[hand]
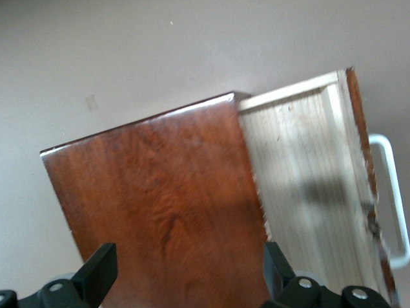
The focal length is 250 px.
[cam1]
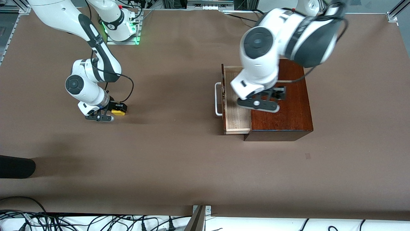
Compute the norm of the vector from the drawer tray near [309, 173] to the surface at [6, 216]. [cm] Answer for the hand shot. 75.4
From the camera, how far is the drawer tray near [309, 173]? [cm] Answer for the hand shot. 32.9
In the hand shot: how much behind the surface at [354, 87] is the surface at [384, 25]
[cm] 11.3
